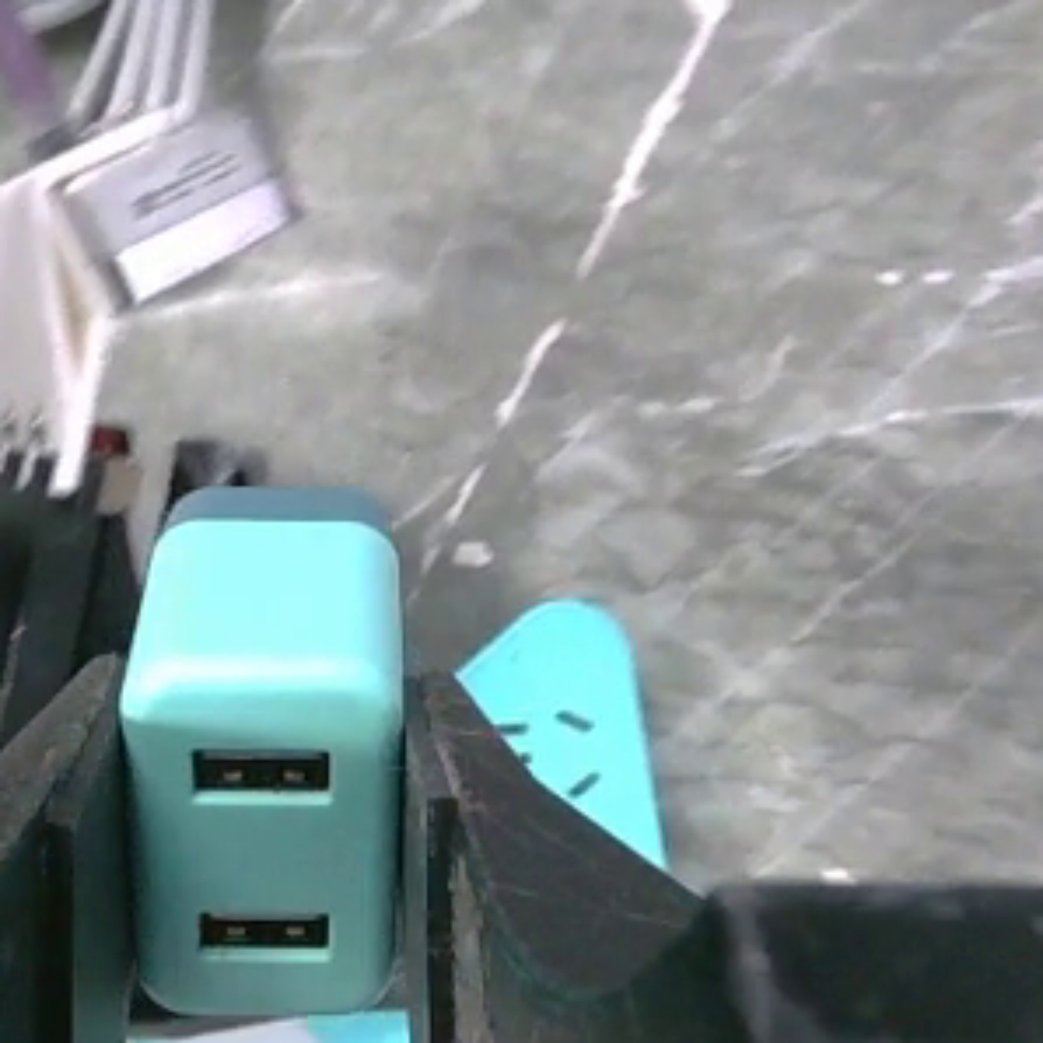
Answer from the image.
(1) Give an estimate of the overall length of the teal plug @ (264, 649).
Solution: It comes to about 57 millimeters.
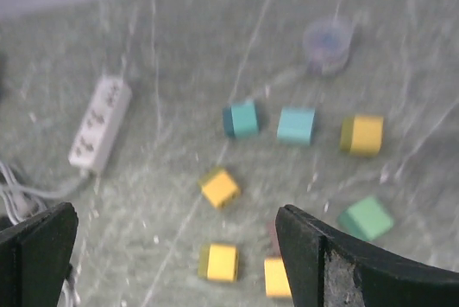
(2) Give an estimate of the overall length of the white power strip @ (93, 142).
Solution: It comes to about 161 millimeters.
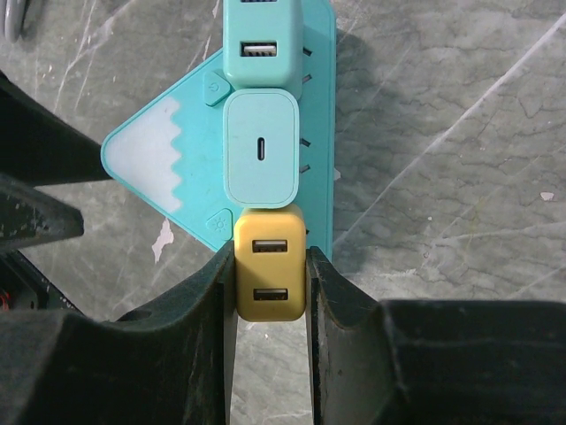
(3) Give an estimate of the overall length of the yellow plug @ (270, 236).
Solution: It comes to about 42 millimeters.
